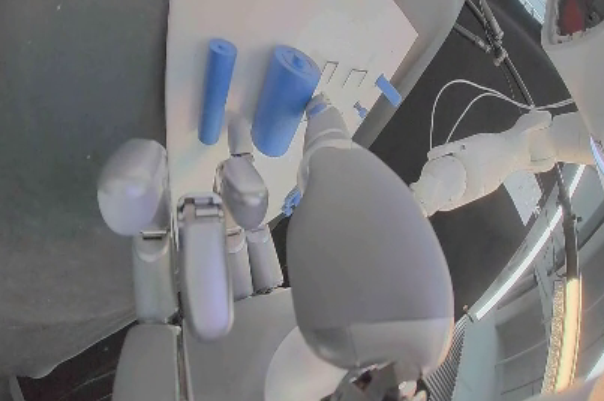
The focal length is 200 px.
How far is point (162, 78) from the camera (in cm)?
8.8
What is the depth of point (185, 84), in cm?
9.6
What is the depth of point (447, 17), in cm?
34.9
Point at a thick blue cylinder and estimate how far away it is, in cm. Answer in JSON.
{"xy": [281, 100], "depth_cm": 12.0}
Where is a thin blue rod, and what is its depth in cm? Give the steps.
Location: (216, 87)
Edge pixels: (211, 143), (223, 41)
Size in the image = sqrt((223 - 211)^2 + (143 - 41)^2) = 103 px
Real size: about 5.0 cm
Distance = focal length * real size / size in the image = 200 * 5.0 / 103 = 9.7 cm
